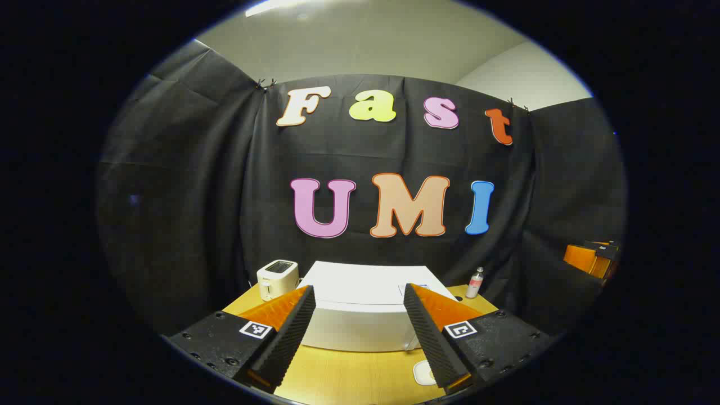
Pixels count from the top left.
<question>closest to cam between the point at (x=424, y=297) and the white microwave oven at pixel (x=366, y=306)?</question>
<answer>The point at (x=424, y=297).</answer>
<question>From where this photo was taken, how far away is the point at (x=413, y=77)?</question>
<answer>About 31.5 inches.</answer>
<question>Can you tell how far the point at (x=300, y=328) is from the camera?</question>
<answer>About 3.4 inches.</answer>
<question>At what distance from the camera does the point at (x=410, y=250) appear?</question>
<answer>About 29.9 inches.</answer>
<question>From where this photo was taken, how far away is the point at (x=409, y=305)?</question>
<answer>About 4.8 inches.</answer>
<question>Depth estimate for the point at (x=384, y=194), please.</question>
<answer>About 30.0 inches.</answer>
<question>How far from the camera would you say the point at (x=237, y=296) is?</question>
<answer>About 28.7 inches.</answer>
<question>If I drew a straight line from the white microwave oven at pixel (x=366, y=306) to the point at (x=237, y=296), how long would it be?</question>
<answer>About 34.7 inches.</answer>
